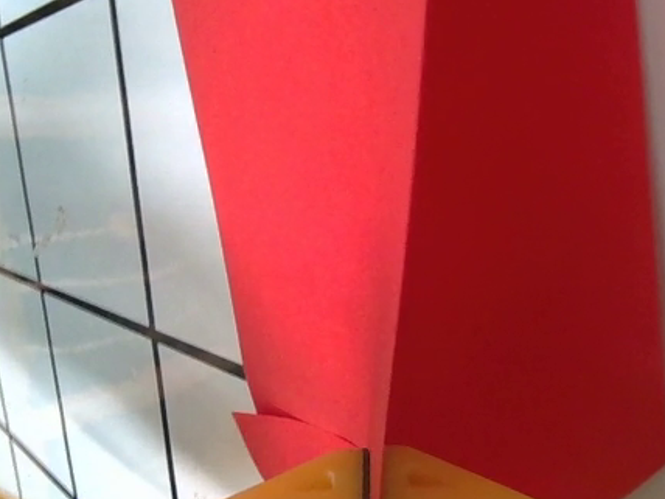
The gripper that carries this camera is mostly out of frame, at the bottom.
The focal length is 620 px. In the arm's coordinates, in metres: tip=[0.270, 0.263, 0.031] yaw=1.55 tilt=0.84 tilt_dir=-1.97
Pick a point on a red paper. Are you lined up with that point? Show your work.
Red paper: at (412, 45)
Where the gripper would land if lowered vertically: (451, 438)
Offset right in the image ~ -0.003 m
Offset up in the image ~ 0.065 m
Image right, in the arm's axes = (cos(yaw), sin(yaw)) = (cos(1.55), sin(1.55)) = (0.021, 1.000)
Image up, in the arm's axes = (-sin(yaw), cos(yaw)) = (-1.000, 0.021)
Move = offset right * image right + offset up * image up = -0.003 * (0.021, 1.000) + 0.065 * (-1.000, 0.021) = (-0.065, -0.002) m
Goal = tip + move = (0.270, 0.263) + (-0.065, -0.002) = (0.205, 0.261) m
Distance to move = sqrt((-0.065)**2 + (-0.002)**2) = 0.065 m
Lined up (within 0.02 m)? 0.065 >= 0.02, so no
